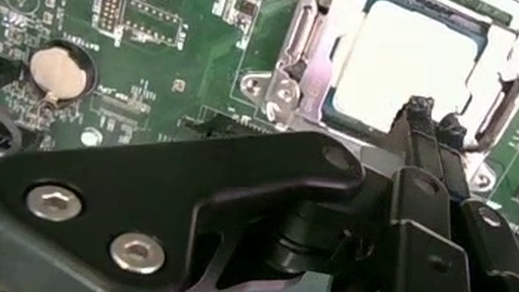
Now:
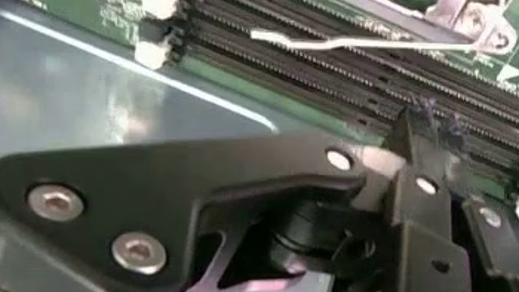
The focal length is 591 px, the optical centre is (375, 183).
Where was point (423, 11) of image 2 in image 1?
hidden
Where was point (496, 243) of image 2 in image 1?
on the gripper
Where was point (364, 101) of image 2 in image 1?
hidden
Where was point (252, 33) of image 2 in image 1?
hidden
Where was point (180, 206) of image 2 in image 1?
on the gripper
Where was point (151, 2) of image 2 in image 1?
hidden
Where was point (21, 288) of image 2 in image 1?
on the gripper
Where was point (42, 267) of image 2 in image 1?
on the gripper
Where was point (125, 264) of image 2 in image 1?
on the gripper
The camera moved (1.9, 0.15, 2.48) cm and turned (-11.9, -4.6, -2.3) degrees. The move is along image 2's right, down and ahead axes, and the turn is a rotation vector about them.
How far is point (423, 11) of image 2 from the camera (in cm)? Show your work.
Same point in image 1: hidden, so can't triangulate
Estimated depth ≈ 18.7 cm
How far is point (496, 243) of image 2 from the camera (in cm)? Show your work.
Same point in image 1: it moves with the camera, so can't triangulate
Estimated depth ≈ 11.5 cm
